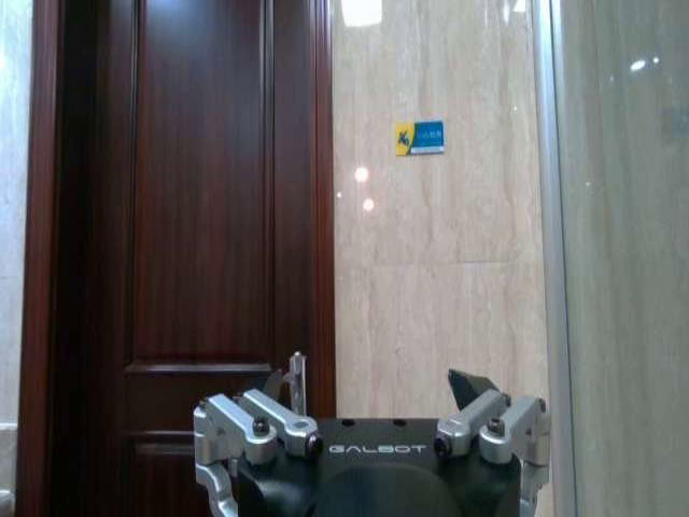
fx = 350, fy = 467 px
Work out how far the spot at pixel (127, 137) is from the camera's viewpoint.
=> Roughly 1.050 m.
Work out how far the spot at pixel (368, 329) is from the camera's viewpoint.
=> Roughly 0.852 m.
Work out how far the spot at pixel (187, 220) is from the camera's viewpoint.
=> Roughly 1.016 m.
Work out how far the spot at pixel (214, 78) is from the camera's viewpoint.
=> Roughly 1.042 m.
Work out how far the spot at pixel (332, 159) is from the camera's viewpoint.
=> Roughly 0.873 m.
Work out how far the spot at pixel (536, 323) is from the camera's viewpoint.
=> Roughly 0.818 m.
how far is it the spot at pixel (82, 145) to the spot at pixel (214, 78)
=> Roughly 0.414 m.
Please estimate how far the spot at pixel (332, 159) lies from the spot at pixel (187, 220).
=> Roughly 0.466 m.
